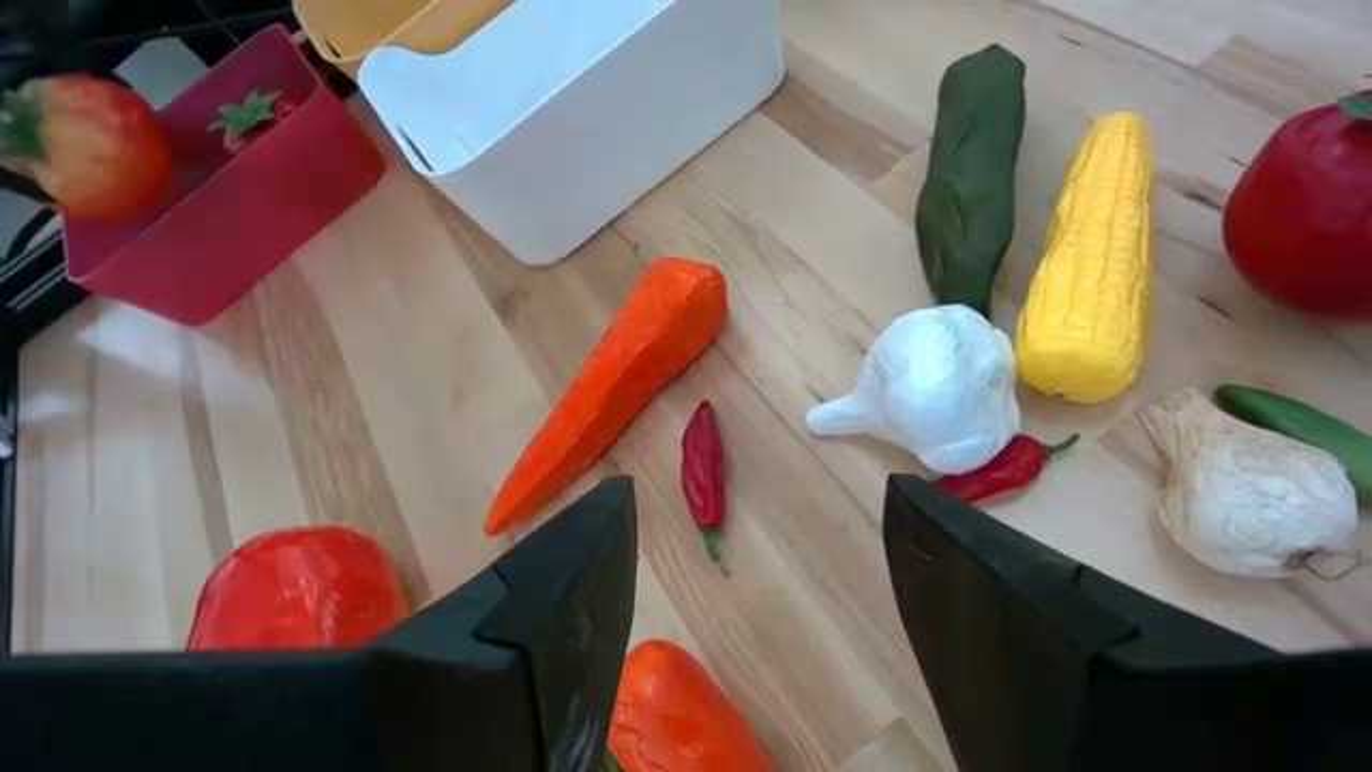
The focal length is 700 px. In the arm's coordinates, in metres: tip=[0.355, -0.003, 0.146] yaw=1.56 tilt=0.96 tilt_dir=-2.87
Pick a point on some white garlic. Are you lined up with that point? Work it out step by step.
White garlic: pixel (931, 387)
Going straight down, the gripper lands at: (891, 666)
Offset right in the image ~ 0.029 m
Offset up in the image ~ 0.069 m
Image right, in the arm's axes = (cos(yaw), sin(yaw)) = (cos(1.56), sin(1.56)) = (0.011, 1.000)
Image up, in the arm's axes = (-sin(yaw), cos(yaw)) = (-1.000, 0.011)
Move = offset right * image right + offset up * image up = 0.029 * (0.011, 1.000) + 0.069 * (-1.000, 0.011) = (-0.069, 0.030) m
New position = tip + move = (0.355, -0.003) + (-0.069, 0.030) = (0.286, 0.027) m
Distance to move = sqrt((-0.069)**2 + 0.030**2) = 0.075 m
Lined up (within 0.02 m)? 0.075 >= 0.02, so no
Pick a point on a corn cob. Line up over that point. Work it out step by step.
Corn cob: pixel (1094, 256)
Going straight down, the gripper lands at: (891, 666)
Offset right in the image ~ 0.089 m
Offset up in the image ~ 0.118 m
Image right, in the arm's axes = (cos(yaw), sin(yaw)) = (cos(1.56), sin(1.56)) = (0.011, 1.000)
Image up, in the arm's axes = (-sin(yaw), cos(yaw)) = (-1.000, 0.011)
Move = offset right * image right + offset up * image up = 0.089 * (0.011, 1.000) + 0.118 * (-1.000, 0.011) = (-0.117, 0.090) m
New position = tip + move = (0.355, -0.003) + (-0.117, 0.090) = (0.238, 0.087) m
Distance to move = sqrt((-0.117)**2 + 0.090**2) = 0.148 m
Lined up before the move (within 0.02 m)? 0.148 >= 0.02, so no
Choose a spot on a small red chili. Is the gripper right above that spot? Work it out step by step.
Small red chili: pixel (702, 464)
Going straight down, the gripper lands at: (891, 666)
Offset right in the image ~ -0.060 m
Offset up in the image ~ 0.075 m
Image right, in the arm's axes = (cos(yaw), sin(yaw)) = (cos(1.56), sin(1.56)) = (0.011, 1.000)
Image up, in the arm's axes = (-sin(yaw), cos(yaw)) = (-1.000, 0.011)
Move = offset right * image right + offset up * image up = -0.060 * (0.011, 1.000) + 0.075 * (-1.000, 0.011) = (-0.076, -0.059) m
New position = tip + move = (0.355, -0.003) + (-0.076, -0.059) = (0.279, -0.062) m
Distance to move = sqrt((-0.076)**2 + (-0.059)**2) = 0.096 m
Lined up (within 0.02 m)? 0.096 >= 0.02, so no
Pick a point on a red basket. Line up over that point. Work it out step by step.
Red basket: pixel (236, 194)
Going straight down, the gripper lands at: (891, 666)
Offset right in the image ~ -0.336 m
Offset up in the image ~ 0.274 m
Image right, in the arm's axes = (cos(yaw), sin(yaw)) = (cos(1.56), sin(1.56)) = (0.011, 1.000)
Image up, in the arm's axes = (-sin(yaw), cos(yaw)) = (-1.000, 0.011)
Move = offset right * image right + offset up * image up = -0.336 * (0.011, 1.000) + 0.274 * (-1.000, 0.011) = (-0.278, -0.333) m
New position = tip + move = (0.355, -0.003) + (-0.278, -0.333) = (0.077, -0.336) m
Distance to move = sqrt((-0.278)**2 + (-0.333)**2) = 0.434 m
Lined up before the move (within 0.02 m)? 0.434 >= 0.02, so no
